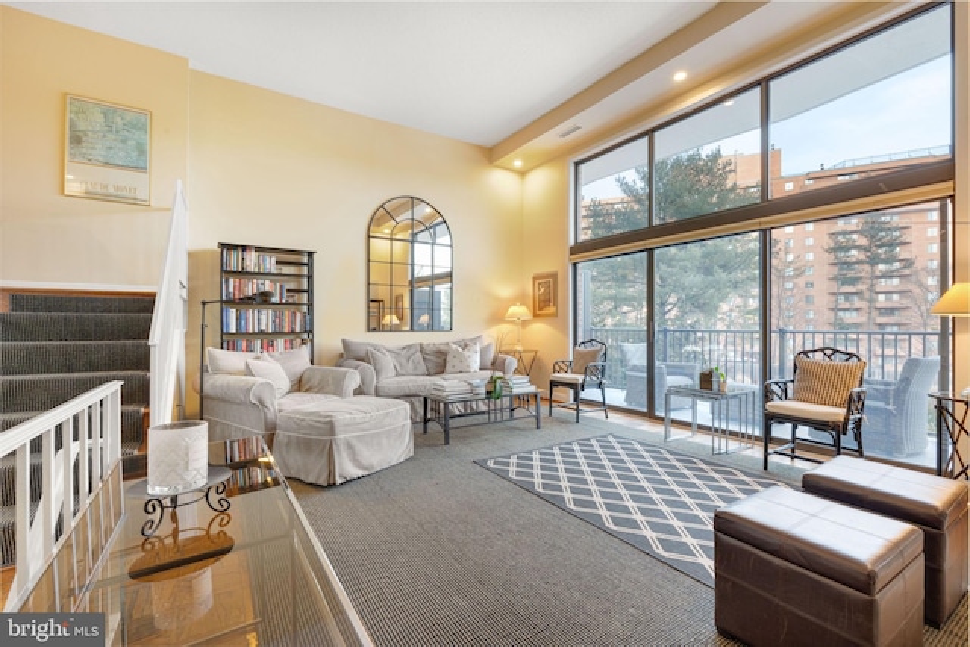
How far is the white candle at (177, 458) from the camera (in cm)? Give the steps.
Edge pixels: (177, 421), (177, 495)
Real size ~ 24.9 cm
Size in pixels = 495 - 421 = 74 px
Focal length ~ 440 px
Distance = focal length * real size / size in pixels = 440 * 24.9 / 74 = 148.1 cm
